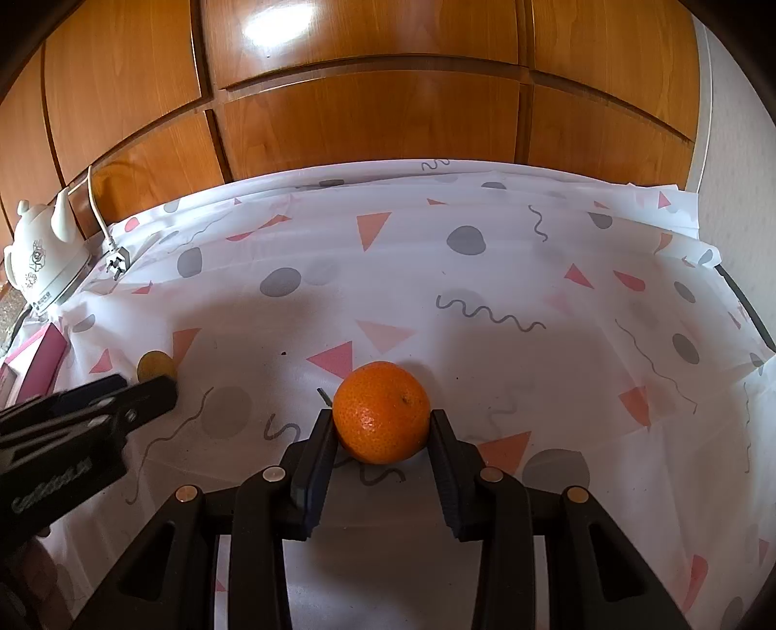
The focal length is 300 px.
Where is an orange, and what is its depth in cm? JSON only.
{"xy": [381, 407], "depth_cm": 9.9}
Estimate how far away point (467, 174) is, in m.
0.291
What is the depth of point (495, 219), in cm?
20.7
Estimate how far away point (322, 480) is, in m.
0.084
